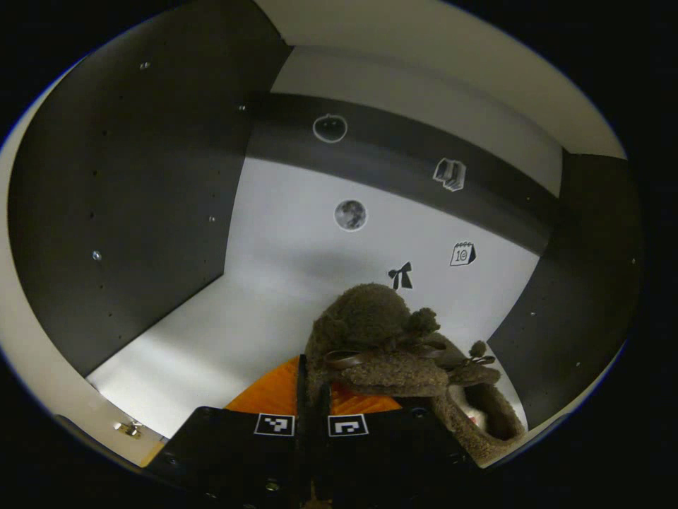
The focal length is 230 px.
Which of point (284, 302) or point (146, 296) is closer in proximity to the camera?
point (146, 296)

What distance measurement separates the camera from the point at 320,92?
207 mm

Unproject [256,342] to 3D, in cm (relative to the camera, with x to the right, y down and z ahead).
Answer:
(-9.2, 11.4, 22.6)

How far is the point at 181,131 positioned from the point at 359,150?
0.191 metres

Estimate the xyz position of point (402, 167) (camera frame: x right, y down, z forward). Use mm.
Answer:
(77, -116, 243)

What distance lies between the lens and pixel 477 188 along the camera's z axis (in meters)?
0.241

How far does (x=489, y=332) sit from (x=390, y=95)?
1.509ft

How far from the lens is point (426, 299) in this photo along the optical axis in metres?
0.317

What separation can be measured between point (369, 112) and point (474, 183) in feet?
0.536

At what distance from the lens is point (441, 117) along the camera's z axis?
0.681ft

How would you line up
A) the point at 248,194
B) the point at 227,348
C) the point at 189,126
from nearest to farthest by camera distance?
the point at 189,126 → the point at 227,348 → the point at 248,194

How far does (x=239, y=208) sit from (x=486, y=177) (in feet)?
1.107

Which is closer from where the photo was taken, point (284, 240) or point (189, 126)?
point (189, 126)

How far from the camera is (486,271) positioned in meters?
0.289

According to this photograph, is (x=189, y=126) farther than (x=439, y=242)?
No

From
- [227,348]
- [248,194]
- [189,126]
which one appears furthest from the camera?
[248,194]

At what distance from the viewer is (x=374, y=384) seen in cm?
9.4

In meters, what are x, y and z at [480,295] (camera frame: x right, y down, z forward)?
(0.229, 0.072, 0.307)

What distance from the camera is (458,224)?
265 millimetres

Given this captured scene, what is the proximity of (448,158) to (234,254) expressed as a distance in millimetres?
333

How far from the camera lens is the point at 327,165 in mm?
250

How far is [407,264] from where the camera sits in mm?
297

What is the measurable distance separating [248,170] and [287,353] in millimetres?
261
